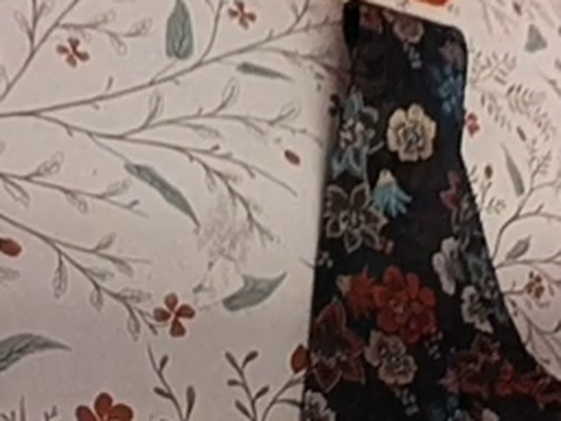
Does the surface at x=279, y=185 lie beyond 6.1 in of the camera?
Yes.

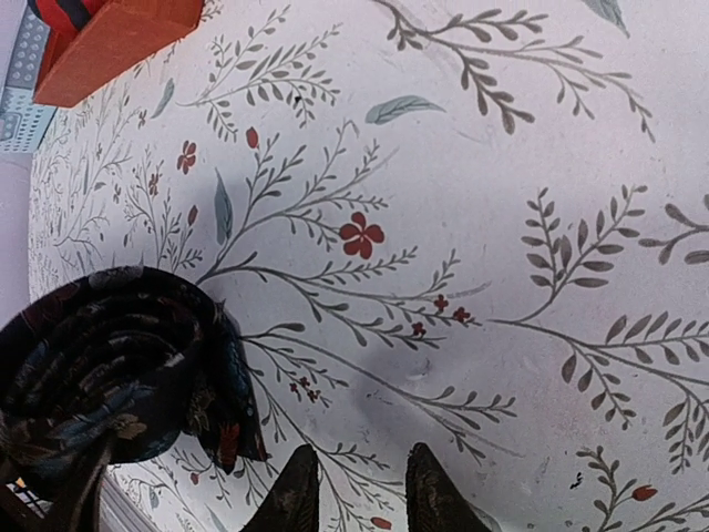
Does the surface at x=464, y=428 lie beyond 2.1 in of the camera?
Yes.

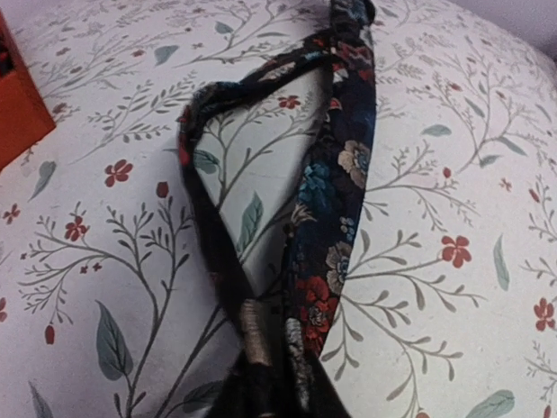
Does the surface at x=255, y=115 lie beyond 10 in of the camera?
No.

